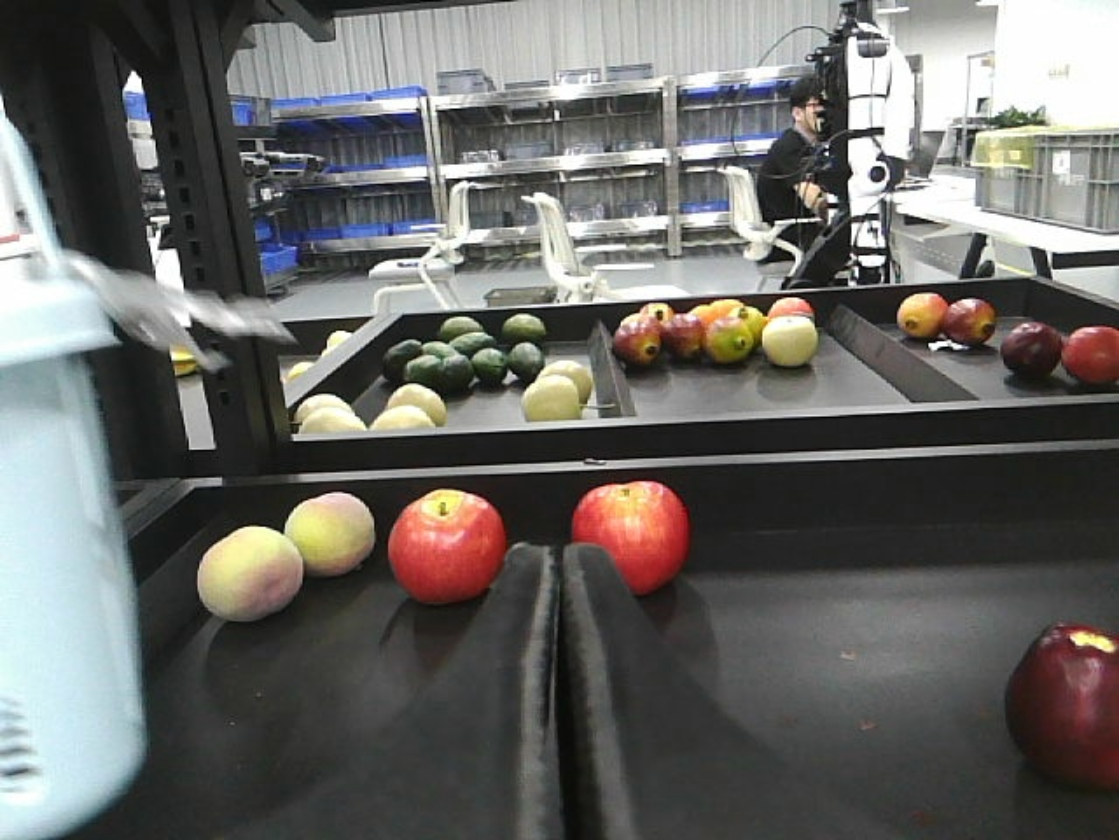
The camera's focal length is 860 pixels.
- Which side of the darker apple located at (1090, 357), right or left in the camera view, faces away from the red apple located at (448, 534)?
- Right
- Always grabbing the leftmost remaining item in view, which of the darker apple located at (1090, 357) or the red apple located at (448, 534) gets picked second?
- The darker apple
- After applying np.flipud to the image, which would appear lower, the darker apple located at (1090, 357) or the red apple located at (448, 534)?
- The darker apple
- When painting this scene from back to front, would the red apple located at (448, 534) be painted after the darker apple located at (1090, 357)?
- Yes
